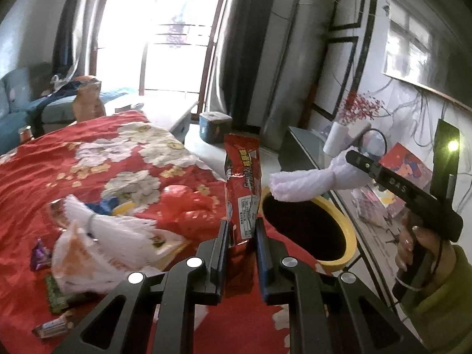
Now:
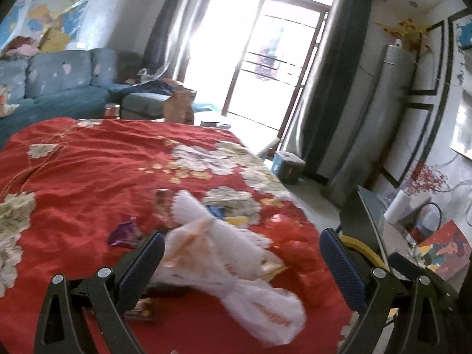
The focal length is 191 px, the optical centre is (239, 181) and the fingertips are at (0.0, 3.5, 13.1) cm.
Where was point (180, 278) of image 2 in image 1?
[76, 285]
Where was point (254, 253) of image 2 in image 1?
[134, 240]
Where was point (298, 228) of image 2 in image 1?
[192, 195]
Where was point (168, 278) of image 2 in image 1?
[69, 287]
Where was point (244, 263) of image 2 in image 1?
[127, 253]
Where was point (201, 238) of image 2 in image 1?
[80, 240]
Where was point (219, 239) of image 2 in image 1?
[99, 235]
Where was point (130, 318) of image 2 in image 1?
[58, 334]
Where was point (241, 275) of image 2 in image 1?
[129, 266]
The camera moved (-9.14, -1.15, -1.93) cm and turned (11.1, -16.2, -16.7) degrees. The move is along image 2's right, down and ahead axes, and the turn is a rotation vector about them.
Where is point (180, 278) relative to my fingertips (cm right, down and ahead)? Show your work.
Same point in image 1: (76, 285)
Lens distortion: too large to triangulate
Estimated depth ≈ 15.5 cm
Right of the camera ≈ -5.5 cm
Down from the camera ≈ 9.0 cm
From the fingertips = (right, down, depth) - fingertips = (-5.5, 9.0, 15.5) - (0.0, 3.5, 13.1) = (-5.5, 5.5, 2.4) cm
Would the fingertips close on that exact spot? no
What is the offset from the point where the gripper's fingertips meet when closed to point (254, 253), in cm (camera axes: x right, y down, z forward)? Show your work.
Same point in image 1: (134, 240)
Lens distortion: too large to triangulate
Estimated depth ≈ 19.7 cm
Right of the camera ≈ 1.6 cm
Down from the camera ≈ 7.8 cm
From the fingertips = (right, down, depth) - fingertips = (1.6, 7.8, 19.7) - (0.0, 3.5, 13.1) = (1.6, 4.3, 6.6) cm
Would the fingertips close on that exact spot? no
